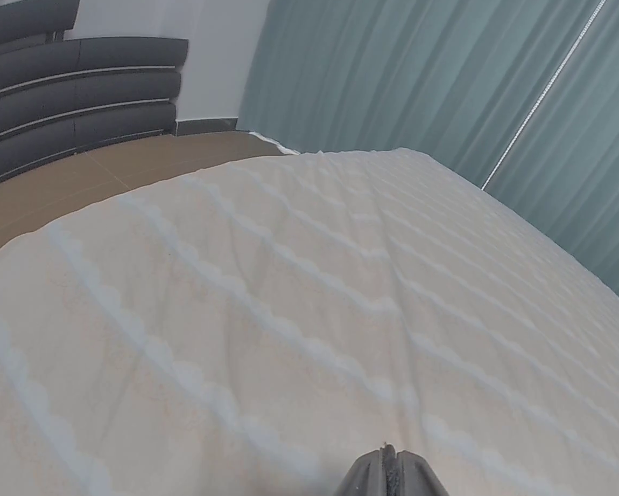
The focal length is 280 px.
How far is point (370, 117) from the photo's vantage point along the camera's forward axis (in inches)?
60.44

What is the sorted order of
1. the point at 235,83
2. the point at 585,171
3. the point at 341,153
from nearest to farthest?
the point at 341,153 < the point at 585,171 < the point at 235,83

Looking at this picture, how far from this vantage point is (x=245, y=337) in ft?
0.632

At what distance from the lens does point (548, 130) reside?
0.989 metres

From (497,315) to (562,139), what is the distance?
130.2cm

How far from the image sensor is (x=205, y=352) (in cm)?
17.4

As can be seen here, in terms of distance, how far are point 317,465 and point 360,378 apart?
71 mm

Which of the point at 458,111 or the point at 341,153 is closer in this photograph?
the point at 341,153

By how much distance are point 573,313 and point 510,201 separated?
1015mm

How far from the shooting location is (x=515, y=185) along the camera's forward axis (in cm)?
115.6

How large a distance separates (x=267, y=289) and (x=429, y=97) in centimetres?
148.7

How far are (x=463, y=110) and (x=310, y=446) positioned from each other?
1.549m

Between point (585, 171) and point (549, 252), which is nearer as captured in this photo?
point (549, 252)

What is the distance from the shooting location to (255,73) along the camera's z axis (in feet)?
6.175

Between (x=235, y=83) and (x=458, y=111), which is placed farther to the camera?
(x=235, y=83)

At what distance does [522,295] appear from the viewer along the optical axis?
35.9 cm

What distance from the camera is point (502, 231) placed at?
614 mm

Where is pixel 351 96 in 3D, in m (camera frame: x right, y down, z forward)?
(0.197, -0.875, 1.563)

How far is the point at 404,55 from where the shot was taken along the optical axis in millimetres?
1318

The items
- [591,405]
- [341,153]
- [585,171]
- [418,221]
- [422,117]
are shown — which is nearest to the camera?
[591,405]

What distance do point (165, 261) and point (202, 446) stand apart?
151mm

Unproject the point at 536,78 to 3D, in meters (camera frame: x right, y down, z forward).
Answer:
(0.966, -0.875, 0.966)

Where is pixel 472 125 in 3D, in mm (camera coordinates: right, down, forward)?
(761, -651, 1219)
